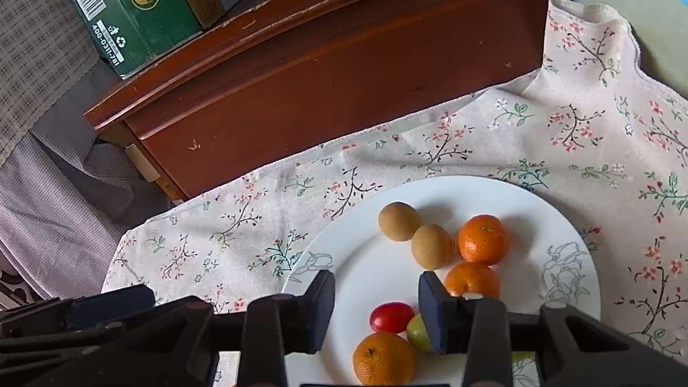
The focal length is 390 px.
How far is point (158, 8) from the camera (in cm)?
25.3
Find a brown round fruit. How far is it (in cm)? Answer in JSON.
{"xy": [400, 220], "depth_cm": 25.8}
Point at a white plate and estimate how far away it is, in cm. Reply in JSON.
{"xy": [549, 265], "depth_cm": 21.2}
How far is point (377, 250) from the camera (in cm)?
27.3
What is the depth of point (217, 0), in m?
0.291
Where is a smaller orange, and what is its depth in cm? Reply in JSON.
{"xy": [483, 237], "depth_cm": 22.2}
